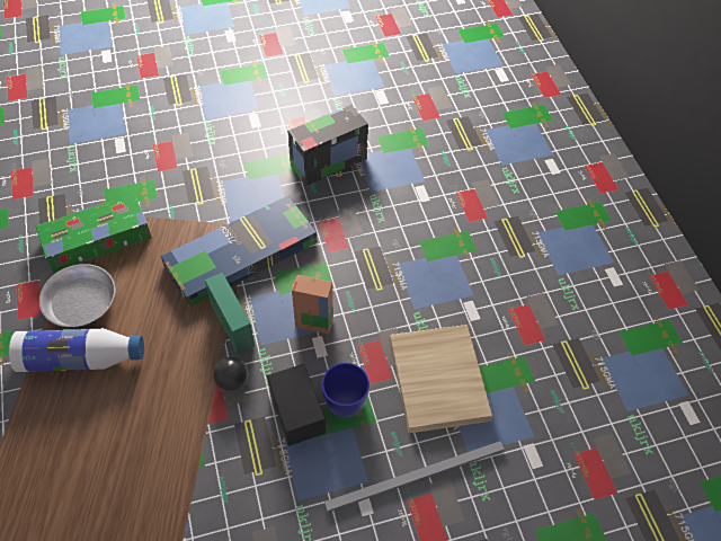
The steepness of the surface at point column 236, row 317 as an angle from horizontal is 0 deg.
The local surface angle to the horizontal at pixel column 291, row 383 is 0 deg.
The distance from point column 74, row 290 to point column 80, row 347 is 125 millimeters.
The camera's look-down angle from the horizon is 56 deg.
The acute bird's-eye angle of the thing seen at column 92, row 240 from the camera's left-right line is 26 deg.
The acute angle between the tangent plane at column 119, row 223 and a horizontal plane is 0 deg.
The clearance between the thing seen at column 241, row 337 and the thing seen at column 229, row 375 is 18 millimeters.
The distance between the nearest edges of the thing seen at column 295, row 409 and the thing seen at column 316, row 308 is 69 millimeters.
